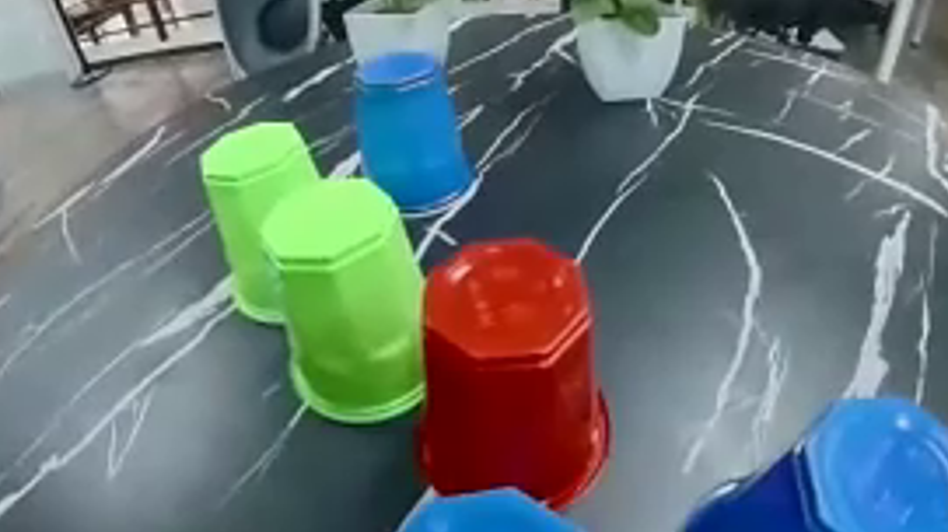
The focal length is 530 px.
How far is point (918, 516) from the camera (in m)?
0.089
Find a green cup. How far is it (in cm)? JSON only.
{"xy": [337, 243], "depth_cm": 16.8}
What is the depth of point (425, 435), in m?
0.191
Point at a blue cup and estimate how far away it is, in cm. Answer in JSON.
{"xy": [407, 127], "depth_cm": 27.8}
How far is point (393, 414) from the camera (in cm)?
20.8
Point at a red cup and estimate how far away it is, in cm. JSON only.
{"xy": [515, 411], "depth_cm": 14.2}
